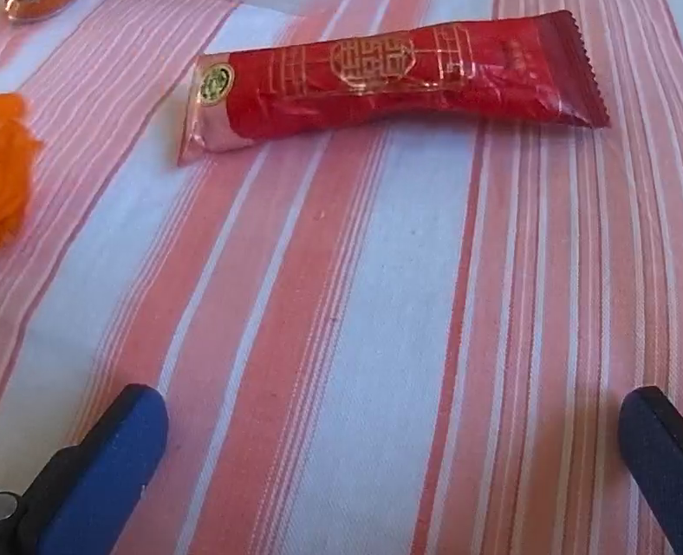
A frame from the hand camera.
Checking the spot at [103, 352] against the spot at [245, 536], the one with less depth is the spot at [245, 536].
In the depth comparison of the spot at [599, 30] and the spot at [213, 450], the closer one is the spot at [213, 450].
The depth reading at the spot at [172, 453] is 103 millimeters.
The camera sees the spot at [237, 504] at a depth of 97 millimeters.
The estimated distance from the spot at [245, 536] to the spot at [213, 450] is 19 millimeters.
